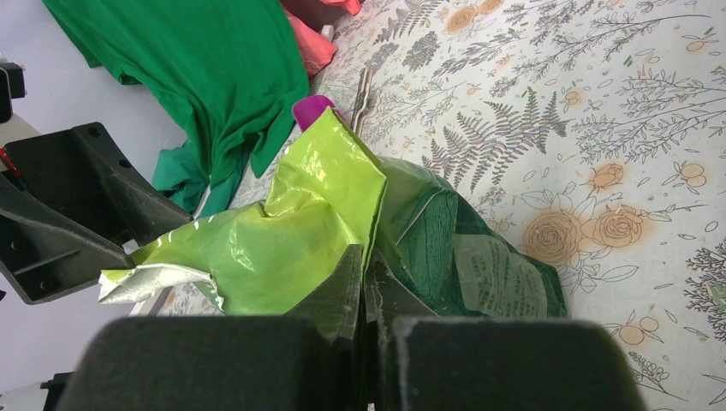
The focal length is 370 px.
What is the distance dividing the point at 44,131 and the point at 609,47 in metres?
0.872

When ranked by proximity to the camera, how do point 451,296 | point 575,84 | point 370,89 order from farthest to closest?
point 370,89, point 575,84, point 451,296

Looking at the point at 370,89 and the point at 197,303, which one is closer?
the point at 370,89

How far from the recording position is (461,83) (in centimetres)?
40.1

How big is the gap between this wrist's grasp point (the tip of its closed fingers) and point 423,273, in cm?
2.8

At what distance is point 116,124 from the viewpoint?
2.452 ft

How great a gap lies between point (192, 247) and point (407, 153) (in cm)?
27.2

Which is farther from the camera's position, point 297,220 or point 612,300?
point 612,300

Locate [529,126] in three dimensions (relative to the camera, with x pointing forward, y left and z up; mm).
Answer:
(318, -140, 72)

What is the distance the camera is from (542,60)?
337mm

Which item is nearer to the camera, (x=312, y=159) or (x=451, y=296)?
(x=312, y=159)

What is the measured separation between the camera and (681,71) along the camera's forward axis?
251 millimetres

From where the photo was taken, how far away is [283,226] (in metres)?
0.148

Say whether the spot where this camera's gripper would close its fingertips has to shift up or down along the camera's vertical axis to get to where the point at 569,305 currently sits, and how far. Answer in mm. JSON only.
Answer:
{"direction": "down", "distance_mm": 44}

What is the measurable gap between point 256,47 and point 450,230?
23.66 inches

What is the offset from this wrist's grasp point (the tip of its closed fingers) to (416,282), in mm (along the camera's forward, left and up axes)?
(3, -21, -12)

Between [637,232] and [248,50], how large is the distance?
2.105 feet

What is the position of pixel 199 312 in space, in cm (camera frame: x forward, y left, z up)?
(60.8, 27.7, -16.9)

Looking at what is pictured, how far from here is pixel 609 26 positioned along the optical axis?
0.995 feet

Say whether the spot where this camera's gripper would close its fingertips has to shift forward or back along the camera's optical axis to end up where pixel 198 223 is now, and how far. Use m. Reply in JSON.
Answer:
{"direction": "forward", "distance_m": 0.045}

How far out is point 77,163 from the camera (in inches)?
10.44

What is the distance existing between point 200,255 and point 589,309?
0.758 feet

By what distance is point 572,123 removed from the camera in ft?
0.954

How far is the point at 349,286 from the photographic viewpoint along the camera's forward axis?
0.328 ft

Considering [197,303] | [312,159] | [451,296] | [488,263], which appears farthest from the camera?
[197,303]

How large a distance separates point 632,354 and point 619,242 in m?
0.068

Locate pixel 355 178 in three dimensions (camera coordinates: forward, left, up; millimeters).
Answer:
(129, 4, 11)
